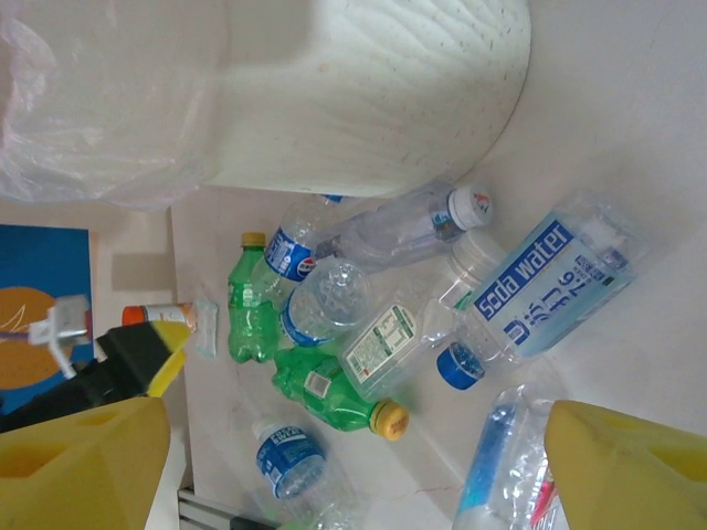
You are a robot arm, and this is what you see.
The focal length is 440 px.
the bottle at pixel column 310, row 378 forward offset from the fingertips along the gripper's axis (millimetres)	250
the bottle at pixel column 310, row 378 L-R distance from jaws (millimetres; use signs: + is left)	+42
